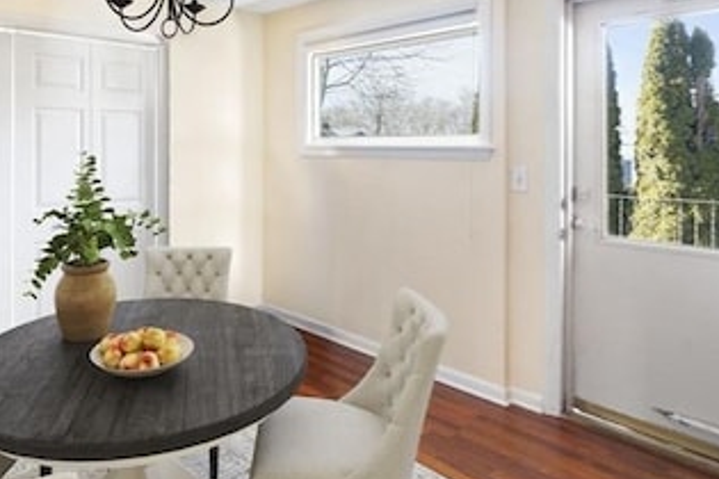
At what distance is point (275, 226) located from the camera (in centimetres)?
450

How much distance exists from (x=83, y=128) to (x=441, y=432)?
8.74 feet

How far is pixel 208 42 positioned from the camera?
3.99 meters

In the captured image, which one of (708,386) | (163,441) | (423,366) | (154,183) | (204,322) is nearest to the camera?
(163,441)

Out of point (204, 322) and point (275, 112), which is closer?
point (204, 322)

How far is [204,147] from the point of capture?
405cm

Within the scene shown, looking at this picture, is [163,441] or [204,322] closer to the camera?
[163,441]

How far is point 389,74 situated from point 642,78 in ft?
4.80

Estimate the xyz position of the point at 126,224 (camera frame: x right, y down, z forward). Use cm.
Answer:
(-81, -5, 190)

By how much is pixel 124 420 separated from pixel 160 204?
2.69 metres

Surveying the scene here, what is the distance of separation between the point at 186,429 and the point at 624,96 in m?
2.55

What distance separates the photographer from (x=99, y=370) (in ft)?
5.33

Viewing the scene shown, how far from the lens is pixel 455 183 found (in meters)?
3.45

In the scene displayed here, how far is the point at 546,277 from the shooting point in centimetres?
317

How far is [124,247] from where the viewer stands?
1.86 metres

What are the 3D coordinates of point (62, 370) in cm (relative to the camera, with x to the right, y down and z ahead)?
(-87, 38, 161)

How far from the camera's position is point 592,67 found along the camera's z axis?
3039mm

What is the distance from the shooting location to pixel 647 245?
298 centimetres

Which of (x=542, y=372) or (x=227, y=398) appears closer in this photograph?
(x=227, y=398)

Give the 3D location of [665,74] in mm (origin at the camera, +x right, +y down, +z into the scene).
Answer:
(1319, -753, 2854)

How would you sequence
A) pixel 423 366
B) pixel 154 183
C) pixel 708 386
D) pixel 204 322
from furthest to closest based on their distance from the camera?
pixel 154 183, pixel 708 386, pixel 204 322, pixel 423 366

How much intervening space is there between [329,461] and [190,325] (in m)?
0.71

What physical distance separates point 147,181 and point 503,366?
2.47 m
